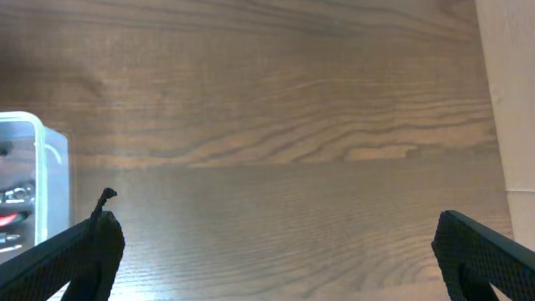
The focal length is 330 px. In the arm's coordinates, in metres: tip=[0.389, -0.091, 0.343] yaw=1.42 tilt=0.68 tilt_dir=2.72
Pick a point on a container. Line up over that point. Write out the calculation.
Container: at (12, 130)
Where the gripper would land: (219, 202)
Gap right in the picture ~ -0.233 m
Gap up in the picture ~ 0.078 m
Picture right, in the arm's axes = (cos(yaw), sin(yaw)) = (cos(1.42), sin(1.42)) = (0.150, 0.989)
Picture up, in the arm's axes = (-sin(yaw), cos(yaw)) = (-0.989, 0.150)
Move = gap right * picture right + gap up * picture up = -0.233 * (0.150, 0.989) + 0.078 * (-0.989, 0.150) = (-0.112, -0.219) m
Goal = tip + move = (0.389, -0.091) + (-0.112, -0.219) = (0.277, -0.310) m
Length of the move = sqrt((-0.112)**2 + (-0.219)**2) = 0.246 m
Lined up to begin with (within 0.02 m)? 0.246 >= 0.02, so no
